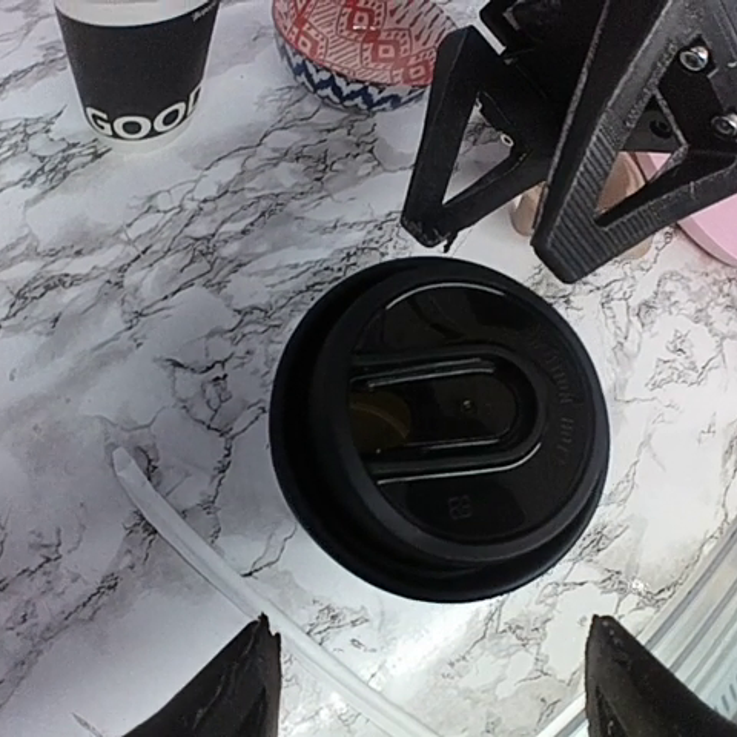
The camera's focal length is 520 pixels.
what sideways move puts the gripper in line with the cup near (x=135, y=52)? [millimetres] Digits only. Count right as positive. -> -124
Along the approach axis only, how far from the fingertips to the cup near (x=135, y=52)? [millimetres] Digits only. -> 144
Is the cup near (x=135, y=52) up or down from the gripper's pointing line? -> up
